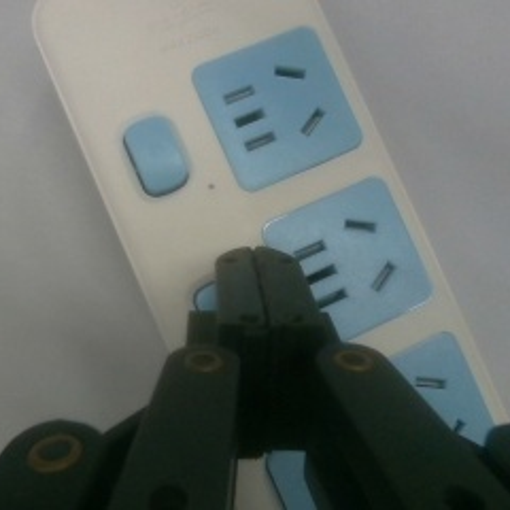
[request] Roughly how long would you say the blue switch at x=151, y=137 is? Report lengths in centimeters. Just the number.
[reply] 1.8
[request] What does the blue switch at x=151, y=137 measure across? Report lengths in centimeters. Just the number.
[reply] 1.2
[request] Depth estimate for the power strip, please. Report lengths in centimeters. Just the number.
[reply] 11.3
